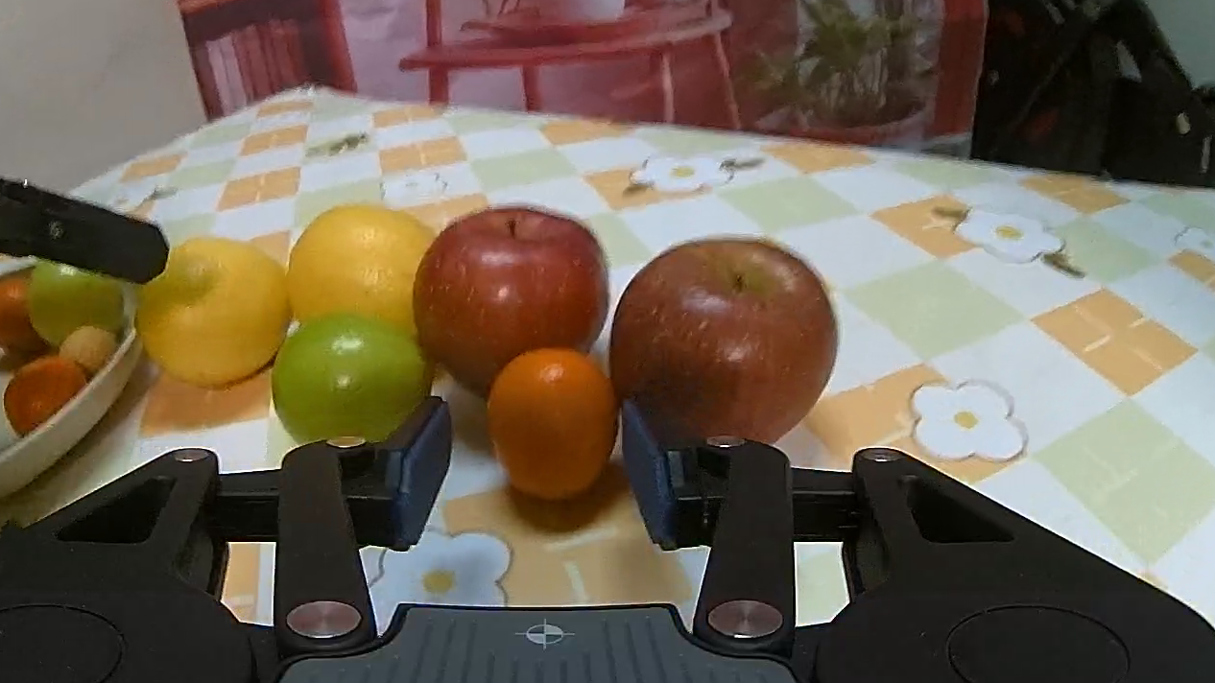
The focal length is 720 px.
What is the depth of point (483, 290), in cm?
20.6
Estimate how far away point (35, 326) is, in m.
0.26
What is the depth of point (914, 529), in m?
0.07
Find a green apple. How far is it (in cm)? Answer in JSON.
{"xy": [347, 374], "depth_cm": 20.0}
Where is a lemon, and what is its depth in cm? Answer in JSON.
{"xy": [214, 317], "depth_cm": 23.5}
